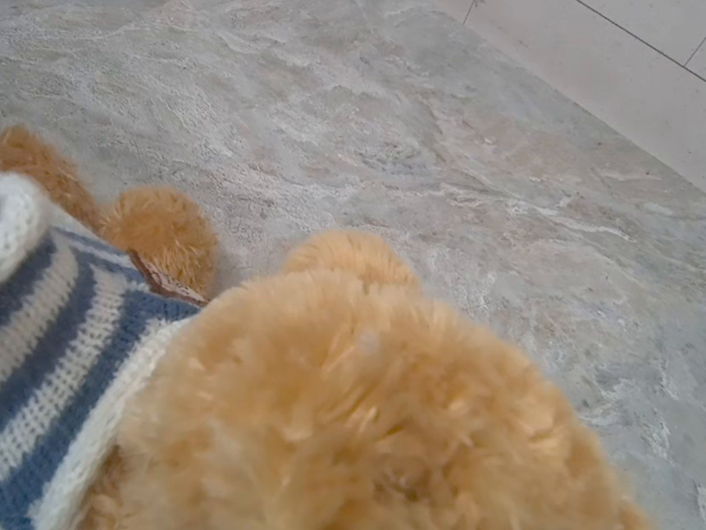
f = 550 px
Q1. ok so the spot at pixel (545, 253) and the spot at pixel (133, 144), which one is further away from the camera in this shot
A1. The spot at pixel (545, 253).

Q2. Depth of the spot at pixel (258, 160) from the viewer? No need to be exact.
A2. Around 41cm.

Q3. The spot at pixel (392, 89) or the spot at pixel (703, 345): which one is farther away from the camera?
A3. The spot at pixel (392, 89).

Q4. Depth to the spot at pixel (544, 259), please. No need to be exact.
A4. Around 43cm.

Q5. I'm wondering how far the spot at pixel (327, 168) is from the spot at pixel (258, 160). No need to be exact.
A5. Around 5cm.

